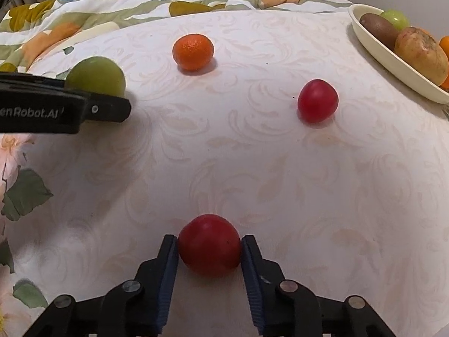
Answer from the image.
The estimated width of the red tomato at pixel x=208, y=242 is 30 millimetres.
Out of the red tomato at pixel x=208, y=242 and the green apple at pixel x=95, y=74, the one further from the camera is the green apple.
